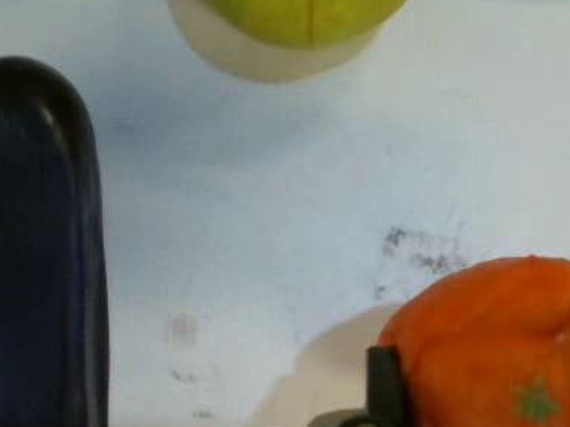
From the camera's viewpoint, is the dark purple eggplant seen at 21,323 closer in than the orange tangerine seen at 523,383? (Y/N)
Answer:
N.
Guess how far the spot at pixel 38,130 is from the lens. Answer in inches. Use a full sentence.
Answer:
The spot at pixel 38,130 appears at a camera distance of 10 inches.
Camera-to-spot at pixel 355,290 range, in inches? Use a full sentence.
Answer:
In camera coordinates, the spot at pixel 355,290 has a depth of 11 inches.
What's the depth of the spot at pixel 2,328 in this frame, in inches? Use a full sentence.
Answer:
The spot at pixel 2,328 appears at a camera distance of 10 inches.
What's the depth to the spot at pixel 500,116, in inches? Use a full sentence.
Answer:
From where the picture was taken, the spot at pixel 500,116 is about 11 inches away.
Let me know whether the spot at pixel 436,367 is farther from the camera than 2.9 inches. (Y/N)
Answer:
Y.
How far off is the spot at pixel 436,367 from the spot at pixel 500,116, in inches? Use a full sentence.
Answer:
The estimated distance from the spot at pixel 436,367 to the spot at pixel 500,116 is 6 inches.
